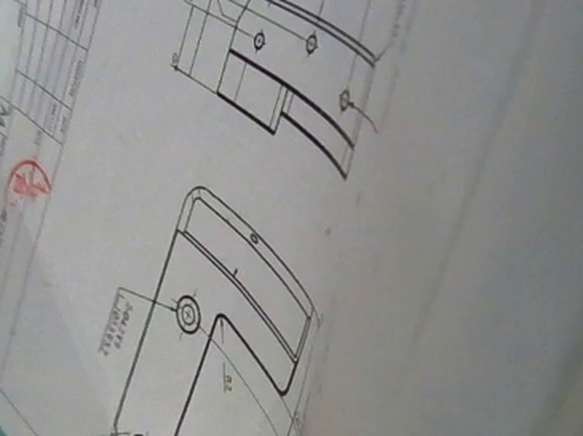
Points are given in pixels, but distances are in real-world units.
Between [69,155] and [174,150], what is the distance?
0.039 m

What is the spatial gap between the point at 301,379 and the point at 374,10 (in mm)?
70

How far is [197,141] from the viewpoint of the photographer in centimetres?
13.6

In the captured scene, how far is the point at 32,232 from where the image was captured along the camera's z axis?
6.86 inches

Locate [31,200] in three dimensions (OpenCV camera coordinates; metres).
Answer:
(-0.072, -0.005, 0.174)

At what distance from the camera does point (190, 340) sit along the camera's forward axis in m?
0.139

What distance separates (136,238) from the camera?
0.487 ft

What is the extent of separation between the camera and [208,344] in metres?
0.136

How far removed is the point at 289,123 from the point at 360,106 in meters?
0.015

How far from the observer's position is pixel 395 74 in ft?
0.356

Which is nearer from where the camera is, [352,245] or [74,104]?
[352,245]

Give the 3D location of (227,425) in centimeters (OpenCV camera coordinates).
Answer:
(-1.4, 4.5, 13.3)

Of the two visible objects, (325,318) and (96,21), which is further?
(96,21)

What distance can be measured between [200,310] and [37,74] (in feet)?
0.271

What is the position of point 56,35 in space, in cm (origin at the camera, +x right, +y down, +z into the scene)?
(-6.1, -4.7, 16.4)

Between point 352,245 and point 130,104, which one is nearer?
point 352,245

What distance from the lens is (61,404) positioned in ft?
0.557

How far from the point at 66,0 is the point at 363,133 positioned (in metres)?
0.094

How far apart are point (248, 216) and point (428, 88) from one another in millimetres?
44

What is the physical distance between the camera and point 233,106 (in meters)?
0.129

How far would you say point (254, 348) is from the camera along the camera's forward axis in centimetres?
12.9
